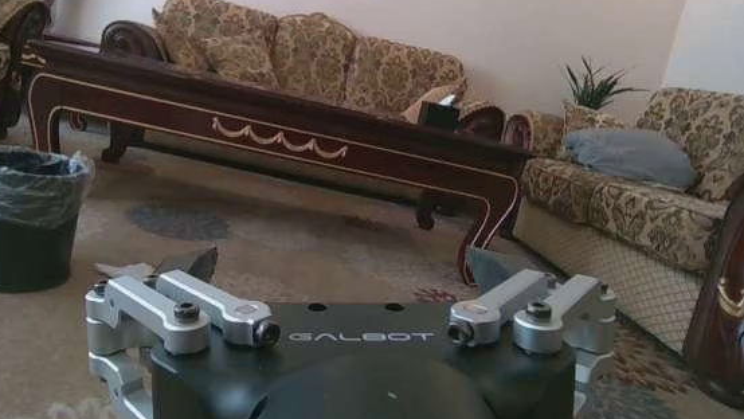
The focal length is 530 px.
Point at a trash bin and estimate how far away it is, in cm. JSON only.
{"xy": [26, 194], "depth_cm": 107.7}
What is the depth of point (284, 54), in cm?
345.4
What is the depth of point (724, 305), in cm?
135.5
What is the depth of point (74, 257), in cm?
134.2
